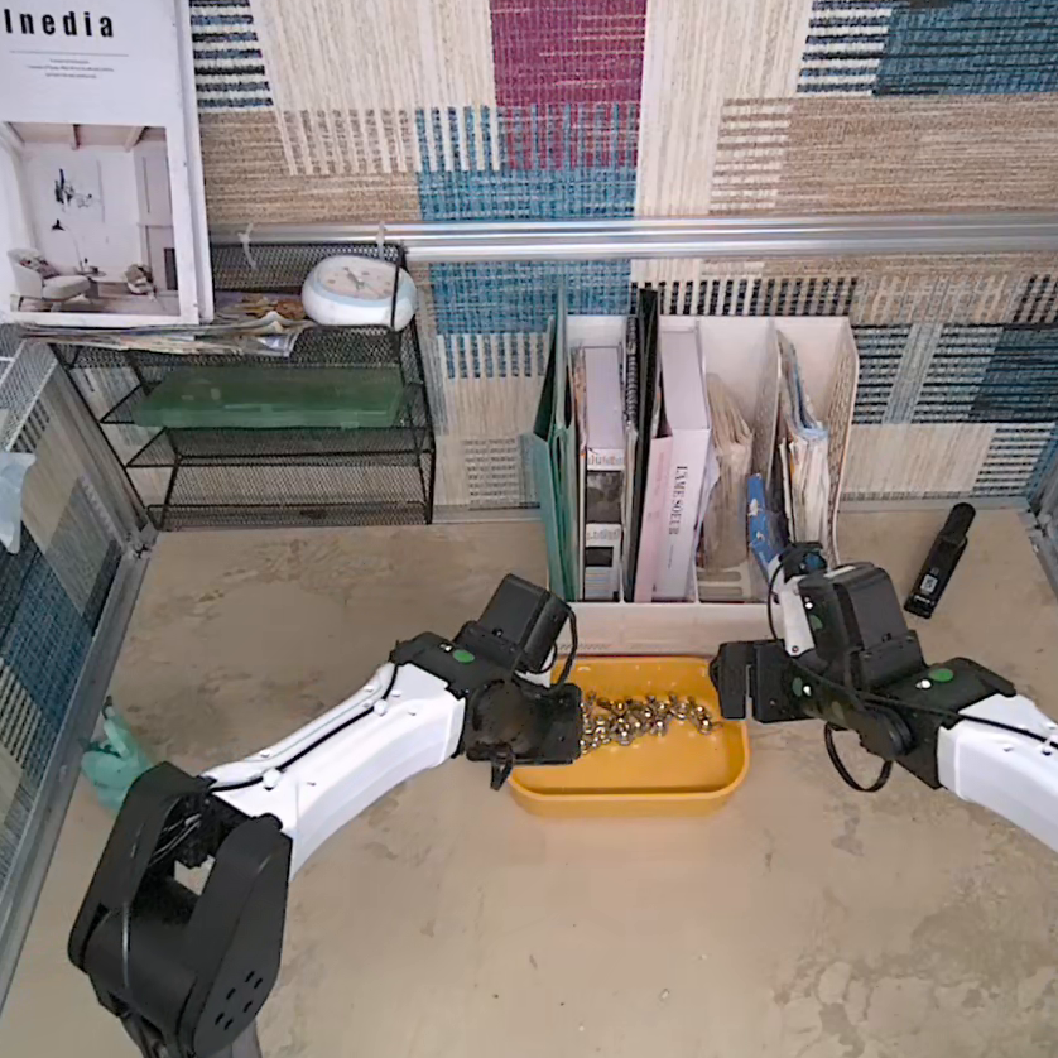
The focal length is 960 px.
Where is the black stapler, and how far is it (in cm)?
(947, 548), 113.3 cm
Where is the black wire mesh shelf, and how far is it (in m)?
(272, 413), 0.955 m
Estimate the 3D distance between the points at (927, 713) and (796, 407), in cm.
44.9
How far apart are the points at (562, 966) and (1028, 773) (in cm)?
47.7
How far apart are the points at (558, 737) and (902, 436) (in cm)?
66.5
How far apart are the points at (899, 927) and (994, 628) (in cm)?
41.2
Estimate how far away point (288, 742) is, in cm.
55.3
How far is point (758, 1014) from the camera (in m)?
0.846
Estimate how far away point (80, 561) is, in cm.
115.3
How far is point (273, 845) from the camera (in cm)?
47.7
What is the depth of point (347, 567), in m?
1.183
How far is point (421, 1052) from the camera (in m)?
0.832
